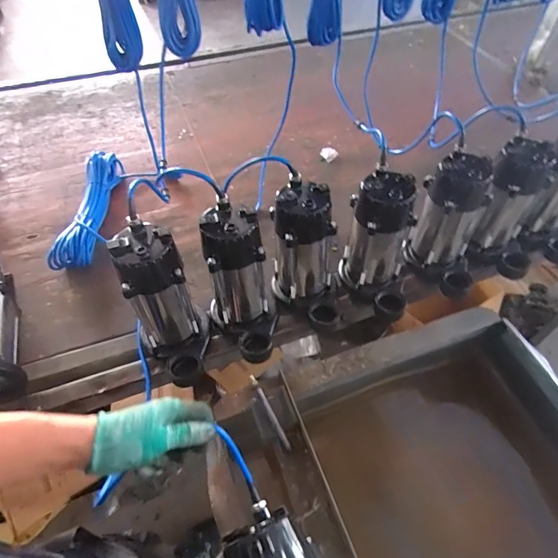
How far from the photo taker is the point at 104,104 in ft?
3.82

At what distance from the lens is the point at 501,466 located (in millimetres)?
712

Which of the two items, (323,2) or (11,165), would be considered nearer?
(323,2)

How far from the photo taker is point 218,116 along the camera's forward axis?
1163 millimetres

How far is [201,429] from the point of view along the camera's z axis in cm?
45.4

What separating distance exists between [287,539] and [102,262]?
62.1 cm

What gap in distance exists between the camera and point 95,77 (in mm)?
1221

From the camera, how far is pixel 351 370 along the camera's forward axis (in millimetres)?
680

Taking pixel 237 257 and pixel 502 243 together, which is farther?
pixel 502 243

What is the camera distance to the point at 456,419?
29.97 inches

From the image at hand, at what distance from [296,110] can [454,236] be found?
2.426 feet

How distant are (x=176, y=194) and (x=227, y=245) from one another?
41.9 centimetres

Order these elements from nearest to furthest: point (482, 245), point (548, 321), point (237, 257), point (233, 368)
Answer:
point (237, 257) < point (482, 245) < point (233, 368) < point (548, 321)

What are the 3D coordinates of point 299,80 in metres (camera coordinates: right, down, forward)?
(0.063, -0.600, 1.217)

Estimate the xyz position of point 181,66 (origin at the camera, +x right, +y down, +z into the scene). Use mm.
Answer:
(-316, -689, 1305)

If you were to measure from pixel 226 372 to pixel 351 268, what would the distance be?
631 mm

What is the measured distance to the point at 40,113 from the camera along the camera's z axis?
112.4 centimetres

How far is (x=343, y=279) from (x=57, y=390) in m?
0.54

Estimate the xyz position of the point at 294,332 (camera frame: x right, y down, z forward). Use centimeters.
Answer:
(2.9, 10.1, 75.9)

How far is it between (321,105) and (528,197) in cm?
76.0

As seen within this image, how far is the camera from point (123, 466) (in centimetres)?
40.5

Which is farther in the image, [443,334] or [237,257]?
[443,334]

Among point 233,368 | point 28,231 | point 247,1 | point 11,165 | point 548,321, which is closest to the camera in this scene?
point 247,1
